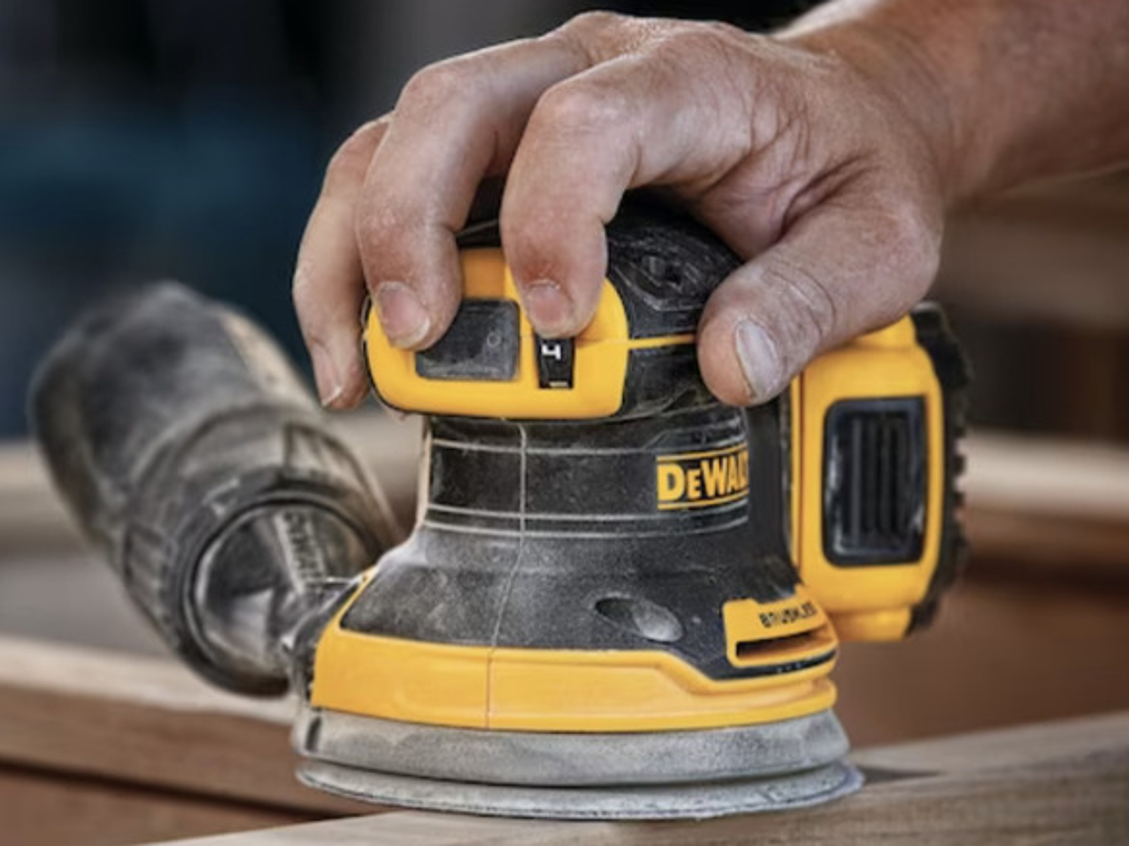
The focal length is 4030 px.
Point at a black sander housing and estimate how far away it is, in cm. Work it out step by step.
Position in the image: (528, 534)
Edges: (64, 495), (954, 572)
Span in the image = √((954 - 64)² + (572 - 495)²) = 893 px
Actual span ≈ 20.3 cm
Depth = focal length × actual span / span in the image = 4030 × 20.3 / 893 = 91.6 cm
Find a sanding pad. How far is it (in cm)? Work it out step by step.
Position in the image: (578, 767)
Edges: (308, 763), (861, 775)
Span in the image = √((861 - 308)² + (775 - 763)²) = 553 px
Actual span ≈ 12.4 cm
Depth = focal length × actual span / span in the image = 4030 × 12.4 / 553 = 90.4 cm
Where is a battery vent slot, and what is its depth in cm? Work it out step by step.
Position in the image: (874, 481)
Edges: (870, 563), (878, 400)
Span in the image = √((878 - 870)² + (563 - 400)²) = 163 px
Actual span ≈ 3.9 cm
Depth = focal length × actual span / span in the image = 4030 × 3.9 / 163 = 96.4 cm
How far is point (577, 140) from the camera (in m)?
0.882
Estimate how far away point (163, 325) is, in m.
1.121
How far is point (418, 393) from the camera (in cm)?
90.5
